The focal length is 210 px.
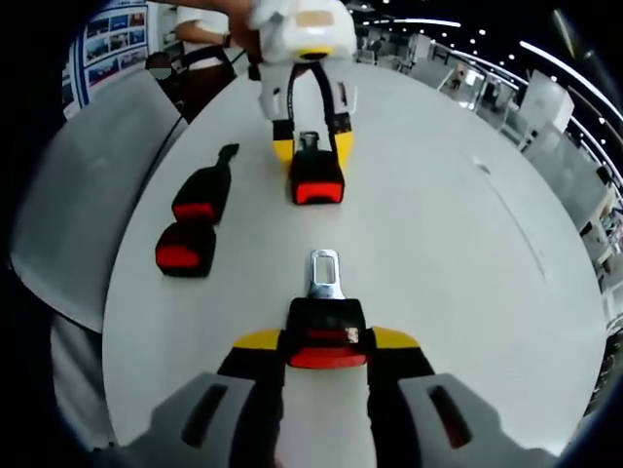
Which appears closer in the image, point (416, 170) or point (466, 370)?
point (466, 370)

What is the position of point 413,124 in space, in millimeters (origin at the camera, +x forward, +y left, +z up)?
(383, -217, 261)

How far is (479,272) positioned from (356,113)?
379 mm

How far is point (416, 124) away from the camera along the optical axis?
0.387 m

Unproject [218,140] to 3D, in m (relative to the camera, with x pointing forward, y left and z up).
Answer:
(0.288, 0.167, 0.163)

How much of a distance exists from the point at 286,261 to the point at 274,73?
0.178 metres

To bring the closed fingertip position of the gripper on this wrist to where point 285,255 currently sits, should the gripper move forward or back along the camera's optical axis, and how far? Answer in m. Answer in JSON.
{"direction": "forward", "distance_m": 0.048}

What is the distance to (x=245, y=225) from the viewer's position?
0.621ft

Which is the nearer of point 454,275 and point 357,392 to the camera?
point 357,392

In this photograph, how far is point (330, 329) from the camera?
112 mm

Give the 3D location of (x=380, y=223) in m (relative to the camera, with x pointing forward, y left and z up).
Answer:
(0.200, -0.062, 0.015)

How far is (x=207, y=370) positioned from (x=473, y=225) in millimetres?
320

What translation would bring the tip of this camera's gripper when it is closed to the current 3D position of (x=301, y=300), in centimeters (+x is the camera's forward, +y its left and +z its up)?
(0.5, 1.5, 2.1)

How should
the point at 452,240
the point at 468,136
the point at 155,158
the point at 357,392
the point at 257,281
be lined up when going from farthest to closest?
the point at 468,136
the point at 155,158
the point at 452,240
the point at 257,281
the point at 357,392

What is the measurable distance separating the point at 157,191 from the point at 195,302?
0.185 meters

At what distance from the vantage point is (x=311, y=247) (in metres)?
0.180

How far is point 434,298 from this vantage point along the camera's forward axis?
0.156 meters

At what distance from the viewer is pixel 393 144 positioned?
0.997ft

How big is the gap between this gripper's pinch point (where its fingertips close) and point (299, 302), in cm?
2.6

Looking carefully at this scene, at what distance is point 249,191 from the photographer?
0.216 metres

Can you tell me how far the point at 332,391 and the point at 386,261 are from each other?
0.384 feet

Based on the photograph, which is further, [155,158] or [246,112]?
[246,112]

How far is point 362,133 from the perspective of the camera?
31.8cm

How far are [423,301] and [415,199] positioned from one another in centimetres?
12.7

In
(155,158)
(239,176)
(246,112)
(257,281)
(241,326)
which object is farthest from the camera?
(246,112)

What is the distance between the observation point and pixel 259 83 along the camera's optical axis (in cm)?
55.3

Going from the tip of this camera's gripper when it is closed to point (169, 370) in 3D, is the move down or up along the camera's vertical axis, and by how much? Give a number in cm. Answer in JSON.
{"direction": "down", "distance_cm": 4.3}
